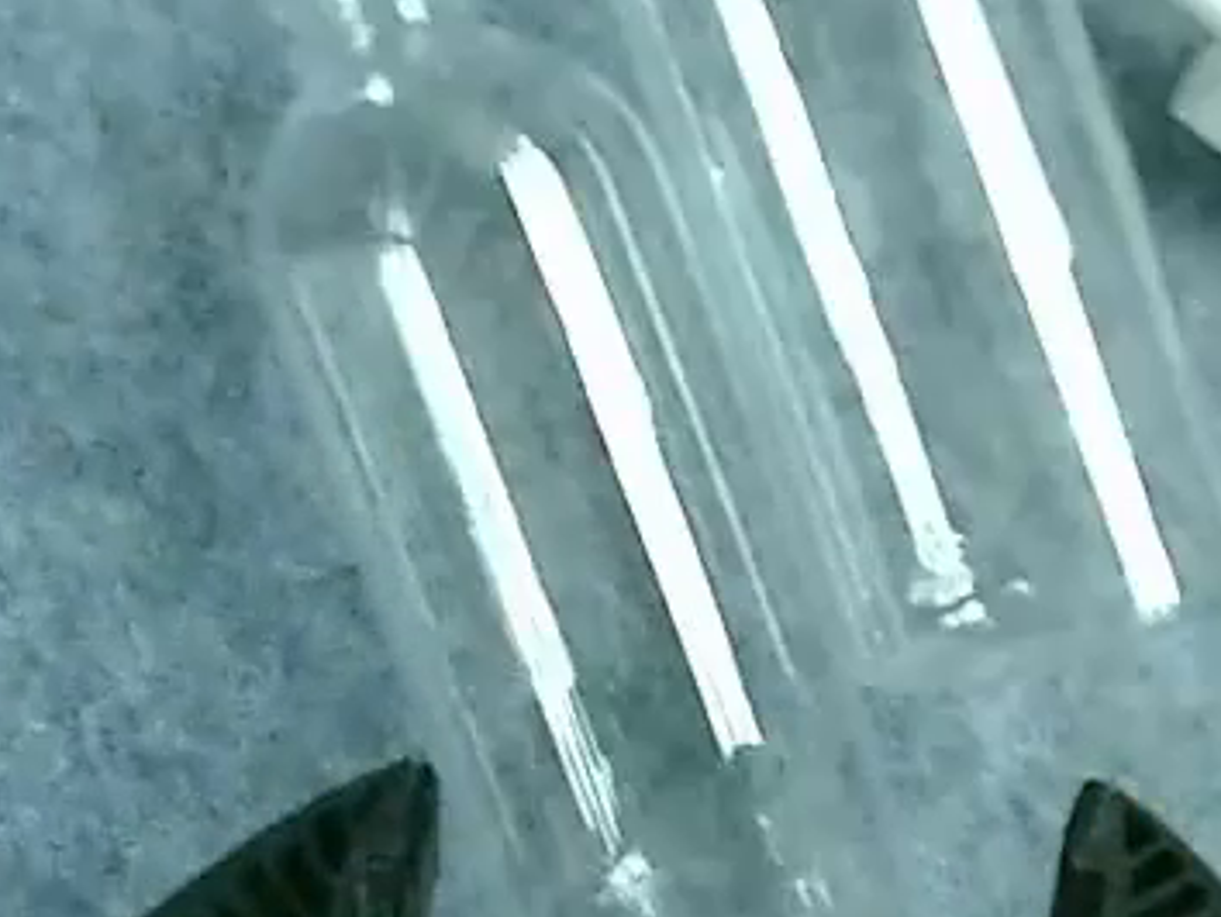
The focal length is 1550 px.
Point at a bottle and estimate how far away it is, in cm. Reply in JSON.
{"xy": [636, 718], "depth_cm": 17.3}
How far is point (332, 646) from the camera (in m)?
0.17
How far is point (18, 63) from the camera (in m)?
0.17
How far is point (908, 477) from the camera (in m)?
0.17
